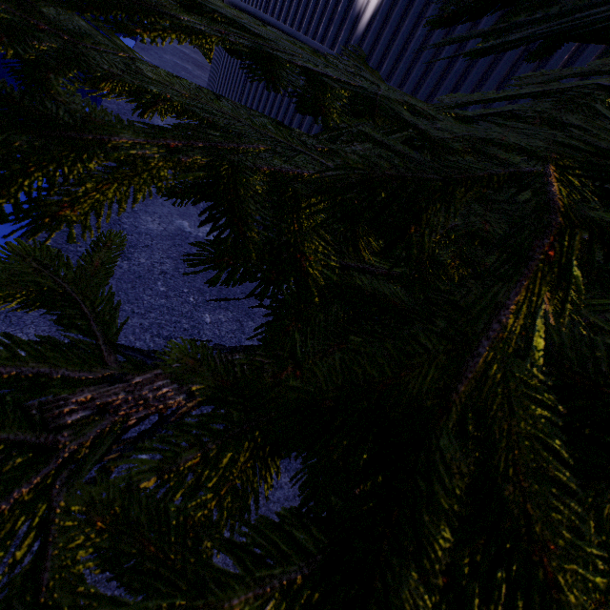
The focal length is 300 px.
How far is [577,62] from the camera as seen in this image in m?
2.65

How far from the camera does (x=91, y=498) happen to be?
21.4 inches

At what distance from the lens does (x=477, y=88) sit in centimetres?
305

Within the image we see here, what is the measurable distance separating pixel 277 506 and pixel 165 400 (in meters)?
2.30

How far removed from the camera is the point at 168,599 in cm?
51

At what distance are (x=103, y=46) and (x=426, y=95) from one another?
333 centimetres

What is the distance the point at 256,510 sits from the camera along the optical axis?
0.60 meters

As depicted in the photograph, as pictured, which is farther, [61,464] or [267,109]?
[267,109]

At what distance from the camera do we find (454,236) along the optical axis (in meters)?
1.02

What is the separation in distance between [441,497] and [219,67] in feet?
25.4

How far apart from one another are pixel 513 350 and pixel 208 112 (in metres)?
1.08

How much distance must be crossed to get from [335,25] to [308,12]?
59 centimetres

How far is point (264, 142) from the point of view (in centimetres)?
100

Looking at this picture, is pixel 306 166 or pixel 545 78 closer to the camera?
pixel 306 166

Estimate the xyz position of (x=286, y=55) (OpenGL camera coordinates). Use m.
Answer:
(-0.06, 0.86, -1.05)

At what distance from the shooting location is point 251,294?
92 centimetres

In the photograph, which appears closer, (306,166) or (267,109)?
(306,166)

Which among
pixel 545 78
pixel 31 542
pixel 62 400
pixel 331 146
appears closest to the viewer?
pixel 31 542

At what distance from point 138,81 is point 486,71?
345 centimetres

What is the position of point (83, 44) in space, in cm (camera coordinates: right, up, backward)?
(-70, 83, -97)

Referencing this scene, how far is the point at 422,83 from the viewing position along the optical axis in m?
3.28

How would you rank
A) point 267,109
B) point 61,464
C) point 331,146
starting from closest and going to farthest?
point 61,464 → point 331,146 → point 267,109

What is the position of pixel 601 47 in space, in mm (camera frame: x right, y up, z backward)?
(2487, 2160, -2555)
